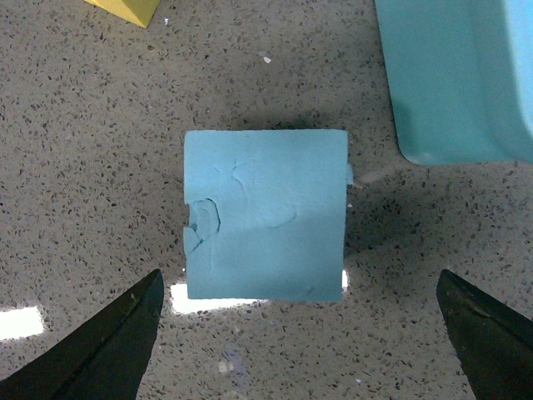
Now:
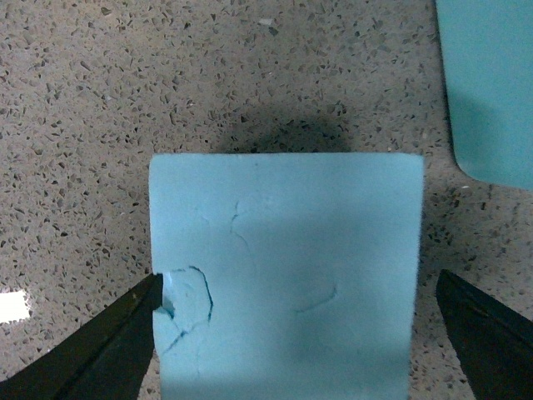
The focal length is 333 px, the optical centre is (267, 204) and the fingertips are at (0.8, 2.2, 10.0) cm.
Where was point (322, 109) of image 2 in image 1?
[302, 114]
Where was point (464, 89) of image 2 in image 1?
[398, 97]
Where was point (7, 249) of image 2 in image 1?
[72, 215]
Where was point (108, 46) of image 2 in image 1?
[151, 71]
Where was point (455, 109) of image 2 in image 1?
[396, 112]
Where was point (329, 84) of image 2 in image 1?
[307, 96]
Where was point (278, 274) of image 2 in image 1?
[260, 203]
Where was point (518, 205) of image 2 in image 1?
[450, 183]
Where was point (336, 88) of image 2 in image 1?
[312, 99]
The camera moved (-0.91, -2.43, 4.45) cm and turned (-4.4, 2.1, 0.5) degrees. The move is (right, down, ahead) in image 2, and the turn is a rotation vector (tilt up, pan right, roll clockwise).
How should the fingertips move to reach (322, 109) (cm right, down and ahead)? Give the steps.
Same point in image 1: (302, 114)
Lens distortion: small
Without the rotation = (302, 114) rotated by (4.4, -2.1, -0.5) degrees = (289, 86)
Parallax in x = 289 − 322 = -33 px
Pixels from centre = 289 − 267 = 22 px
Depth = (focal length × move right − pixels from centre × move ahead) / parallax = (333 × (-0.91) − 22 × 4.45) / (-33) = (-303.03 − 97.9) / (-33) = -400.93 / (-33) = 12.1 cm
Right of the camera = (x − centre x) × depth / focal length = (322 − 267) × 12.1 / 333 = 2.0 cm
Down from the camera = (y − centre y) × depth / focal length = (109 − 204) × 12.1 / 333 = -3.5 cm
From the fingertips = (right, down, depth) − fingertips = (2.0, -3.5, 12.1) − (0.8, 2.2, 10.0) = (1.2, -5.7, 2.1) cm
Between the fingers? no
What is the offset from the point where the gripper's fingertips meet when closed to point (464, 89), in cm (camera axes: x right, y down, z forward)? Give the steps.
Same point in image 1: (398, 97)
Lens distortion: small
Without the rotation = (398, 97) rotated by (4.4, -2.1, -0.5) degrees = (387, 69)
Parallax in x = 387 − 464 = -77 px
Pixels from centre = 387 − 267 = 120 px
Depth = (focal length × move right − pixels from centre × move ahead) / parallax = (333 × (-0.91) − 120 × 4.45) / (-77) = (-303.03 − 534) / (-77) = -837.03 / (-77) = 10.9 cm
Right of the camera = (x − centre x) × depth / focal length = (464 − 267) × 10.9 / 333 = 6.4 cm
Down from the camera = (y − centre y) × depth / focal length = (89 − 204) × 10.9 / 333 = -3.8 cm
From the fingertips = (right, down, depth) − fingertips = (6.4, -3.8, 10.9) − (0.8, 2.2, 10.0) = (5.6, -6.0, 0.9) cm
Between the fingers? no
